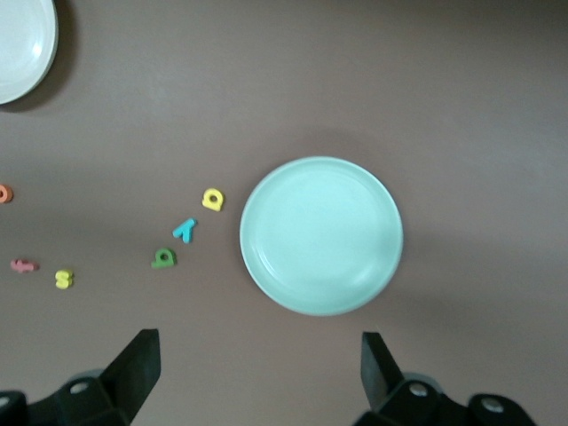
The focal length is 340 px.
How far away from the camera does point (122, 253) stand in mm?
473

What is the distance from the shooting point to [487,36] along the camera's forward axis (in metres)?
0.395

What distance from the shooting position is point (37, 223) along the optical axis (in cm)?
47.5

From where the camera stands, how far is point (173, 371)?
19.62 inches

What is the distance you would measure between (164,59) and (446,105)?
1.151ft

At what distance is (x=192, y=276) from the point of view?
471 mm

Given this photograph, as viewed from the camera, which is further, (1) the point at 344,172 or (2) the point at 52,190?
(2) the point at 52,190

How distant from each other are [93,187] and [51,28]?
0.195 metres

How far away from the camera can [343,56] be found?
16.14 inches

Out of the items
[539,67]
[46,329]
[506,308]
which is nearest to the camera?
[539,67]

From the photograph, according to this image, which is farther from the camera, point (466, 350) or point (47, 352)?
point (47, 352)

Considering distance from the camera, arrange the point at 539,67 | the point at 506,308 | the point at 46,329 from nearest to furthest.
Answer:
1. the point at 539,67
2. the point at 506,308
3. the point at 46,329

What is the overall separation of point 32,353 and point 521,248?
2.310ft

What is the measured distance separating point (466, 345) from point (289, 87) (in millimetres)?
410

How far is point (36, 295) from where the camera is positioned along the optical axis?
494 millimetres

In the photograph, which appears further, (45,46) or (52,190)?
(52,190)

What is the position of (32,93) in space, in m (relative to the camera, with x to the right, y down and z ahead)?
(-0.332, -0.158, 0.445)

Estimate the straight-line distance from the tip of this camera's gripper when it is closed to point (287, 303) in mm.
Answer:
287

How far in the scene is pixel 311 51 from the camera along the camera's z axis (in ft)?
1.351

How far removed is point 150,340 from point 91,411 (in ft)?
0.147

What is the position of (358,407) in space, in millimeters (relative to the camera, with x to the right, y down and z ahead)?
(103, 275, 485)

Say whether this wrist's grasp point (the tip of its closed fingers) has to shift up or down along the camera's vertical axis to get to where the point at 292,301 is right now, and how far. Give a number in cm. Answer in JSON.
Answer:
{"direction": "down", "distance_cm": 5.4}

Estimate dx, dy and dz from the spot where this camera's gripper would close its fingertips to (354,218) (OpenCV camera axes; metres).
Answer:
(0.097, -0.054, 0.271)

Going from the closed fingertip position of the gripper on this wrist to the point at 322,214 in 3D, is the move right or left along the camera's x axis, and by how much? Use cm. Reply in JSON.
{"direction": "right", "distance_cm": 5.7}

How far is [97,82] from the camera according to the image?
0.436 meters

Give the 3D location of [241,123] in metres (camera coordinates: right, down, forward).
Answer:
(-0.056, -0.114, 0.432)

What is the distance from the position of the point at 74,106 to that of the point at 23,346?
1.195 feet
